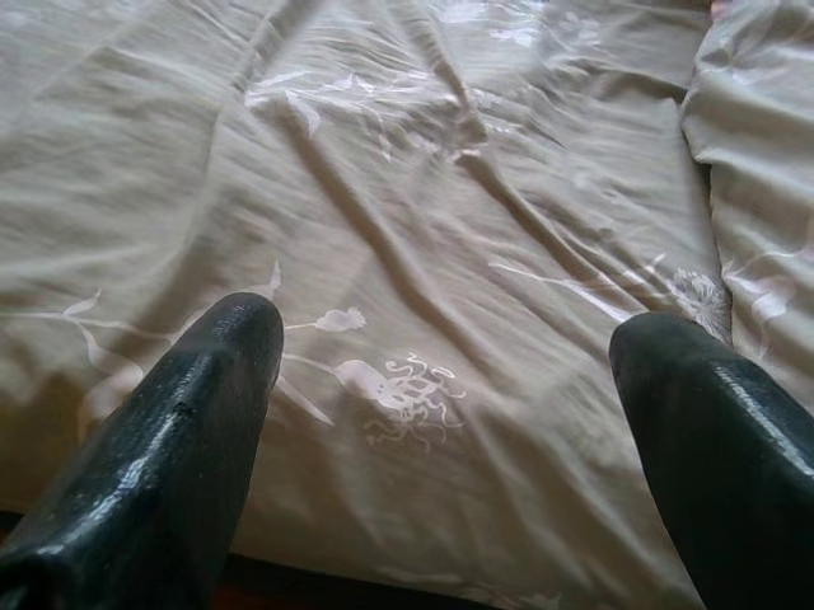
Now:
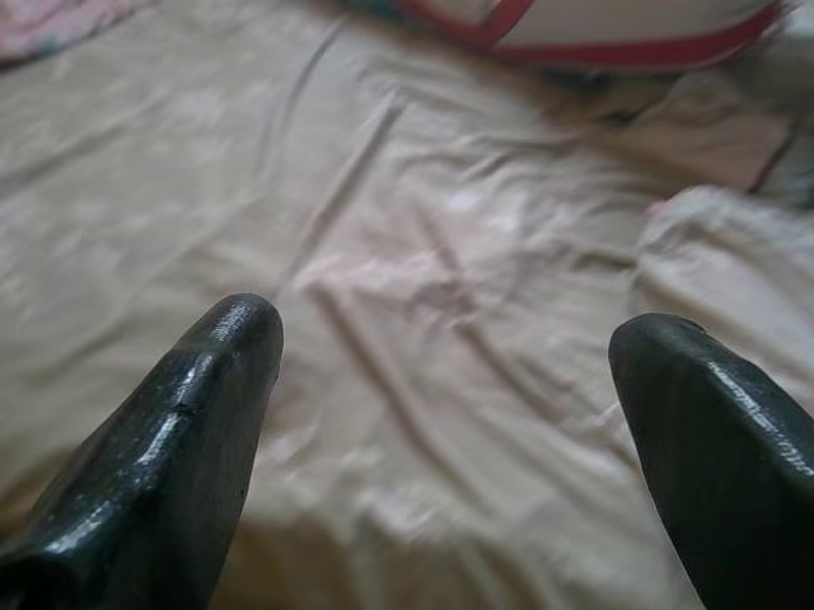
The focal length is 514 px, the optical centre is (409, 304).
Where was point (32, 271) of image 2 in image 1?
out of view
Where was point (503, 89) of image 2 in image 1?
out of view
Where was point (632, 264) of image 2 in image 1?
[678, 93]
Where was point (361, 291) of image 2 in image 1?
[334, 114]
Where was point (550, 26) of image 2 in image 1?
out of view
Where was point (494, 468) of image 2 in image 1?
[510, 334]
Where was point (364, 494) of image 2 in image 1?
[346, 369]
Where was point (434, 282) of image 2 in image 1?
[429, 106]
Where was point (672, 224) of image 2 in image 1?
[747, 21]
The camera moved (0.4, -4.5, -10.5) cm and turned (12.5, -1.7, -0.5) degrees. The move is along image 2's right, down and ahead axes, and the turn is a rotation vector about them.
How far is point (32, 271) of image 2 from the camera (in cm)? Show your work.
Same point in image 1: out of view, so can't triangulate
Depth: about 47.6 cm
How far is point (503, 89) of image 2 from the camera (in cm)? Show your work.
Same point in image 1: out of view, so can't triangulate
Depth: about 87.0 cm
